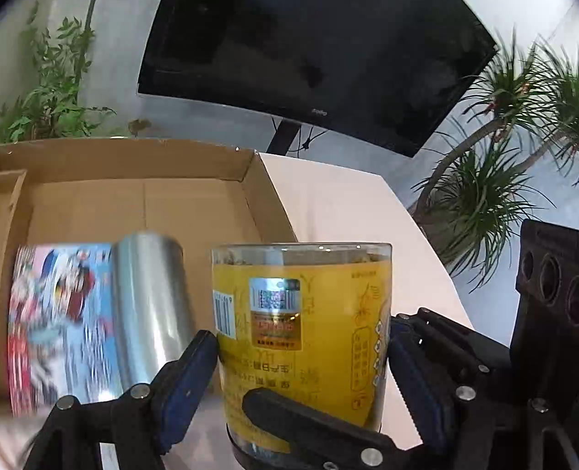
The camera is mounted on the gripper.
- depth order the spot at (532,177) vs the spot at (134,353) - farther: The spot at (532,177).
- camera-to-spot at (368,306) distance: 8.9cm.
- the spot at (467,293) range from camera: 130.3cm.
- farther from viewpoint the spot at (184,391) vs the spot at (134,265): The spot at (134,265).
- the spot at (336,115) camera distance: 87.4cm.
- distance between the spot at (134,353) and the spot at (134,265): 8.2cm.
- the spot at (368,306) ↔ the spot at (532,177) distance: 151.2cm.
